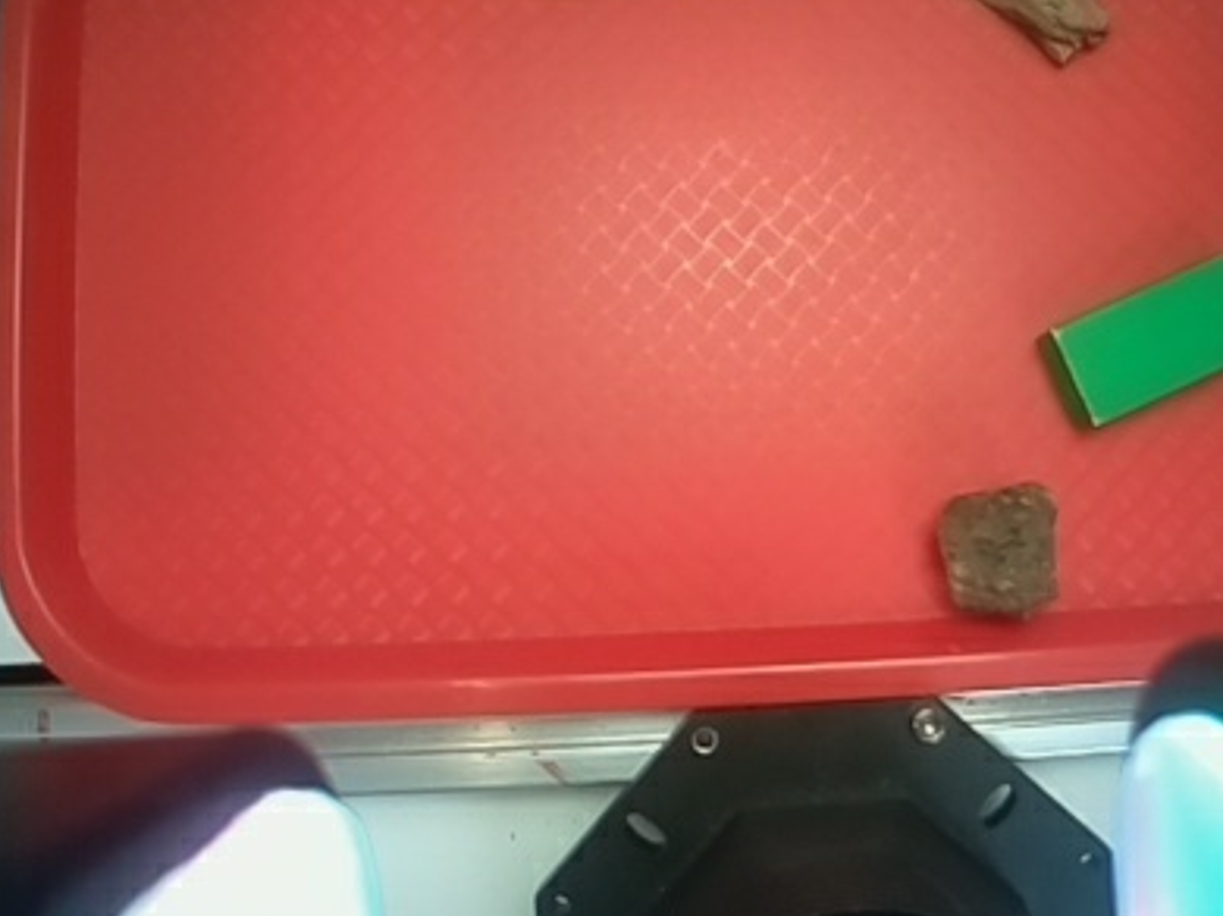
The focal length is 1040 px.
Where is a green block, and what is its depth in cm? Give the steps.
Position in the image: (1161, 340)
Edge pixels: (1141, 293), (1183, 387)
Size in the image = sqrt((1183 - 1141)^2 + (387 - 293)^2) = 103 px
True size ≈ 2.8 cm
Distance from the camera = focal length * true size / size in the image = 1040 * 2.8 / 103 = 28.3 cm
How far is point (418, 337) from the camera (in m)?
0.28
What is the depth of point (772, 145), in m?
0.29
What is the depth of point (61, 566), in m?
0.27
